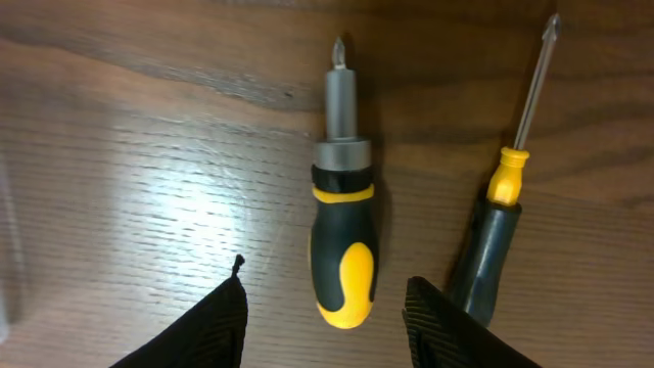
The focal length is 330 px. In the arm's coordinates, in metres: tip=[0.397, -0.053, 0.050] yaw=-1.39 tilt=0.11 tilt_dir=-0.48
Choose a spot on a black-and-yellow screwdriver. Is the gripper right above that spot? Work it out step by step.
Black-and-yellow screwdriver: at (343, 249)
Where the gripper would land: (317, 237)
Offset right in the image ≈ 0.011 m
Offset up in the image ≈ -0.003 m
Image right, in the arm's axes = (cos(yaw), sin(yaw)) = (cos(-1.39), sin(-1.39)) = (0.180, -0.984)
Image up, in the arm's axes = (-sin(yaw), cos(yaw)) = (0.984, 0.180)
Move = offset right × image right + offset up × image up = 0.011 × (0.180, -0.984) + (-0.003) × (0.984, 0.180) = (-0.001, -0.011) m
New position = tip + move = (0.397, -0.053) + (-0.001, -0.011) = (0.396, -0.064) m
Length of the move = √((-0.001)² + (-0.011)²) = 0.011 m
Lined up (within 0.02 m)? 0.011 < 0.02, so yes
